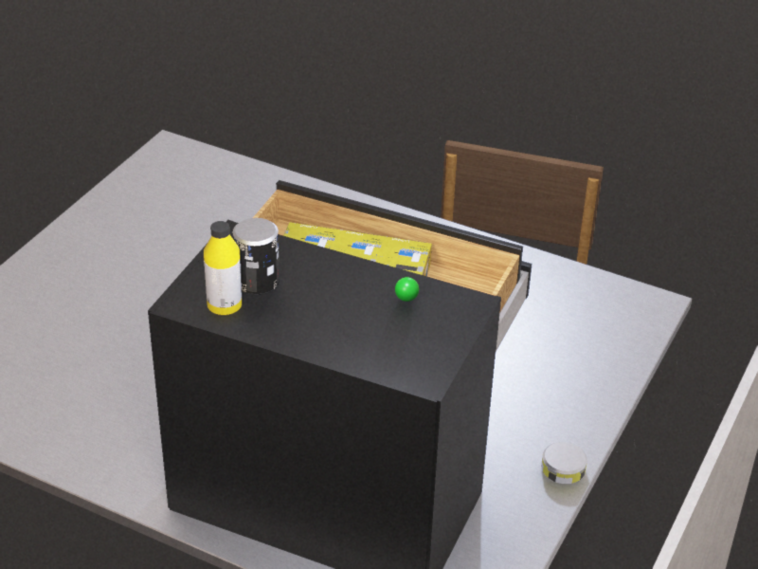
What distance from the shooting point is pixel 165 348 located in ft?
7.754

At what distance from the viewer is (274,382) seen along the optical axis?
2.303 m

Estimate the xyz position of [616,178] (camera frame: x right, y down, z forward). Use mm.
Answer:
(862, -384, 5170)

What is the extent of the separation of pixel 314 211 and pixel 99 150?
277.5 cm

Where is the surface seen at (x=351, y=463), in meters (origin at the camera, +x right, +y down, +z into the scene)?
(-0.046, 0.294, 2.342)

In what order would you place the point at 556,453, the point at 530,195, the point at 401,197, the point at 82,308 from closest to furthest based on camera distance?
the point at 556,453 < the point at 82,308 < the point at 530,195 < the point at 401,197

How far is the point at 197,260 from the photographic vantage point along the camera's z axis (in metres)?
2.438

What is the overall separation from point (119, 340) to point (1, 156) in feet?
7.973

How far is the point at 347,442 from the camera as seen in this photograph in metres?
2.316

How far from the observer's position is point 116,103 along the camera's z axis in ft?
18.011

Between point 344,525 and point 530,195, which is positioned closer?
point 344,525

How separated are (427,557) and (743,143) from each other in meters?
3.381

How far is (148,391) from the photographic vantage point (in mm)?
2870

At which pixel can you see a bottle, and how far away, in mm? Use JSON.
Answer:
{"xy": [222, 270], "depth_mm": 2271}

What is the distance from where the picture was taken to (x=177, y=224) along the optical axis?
10.863ft

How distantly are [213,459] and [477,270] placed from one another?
0.576 metres

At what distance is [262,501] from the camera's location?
249.6 cm
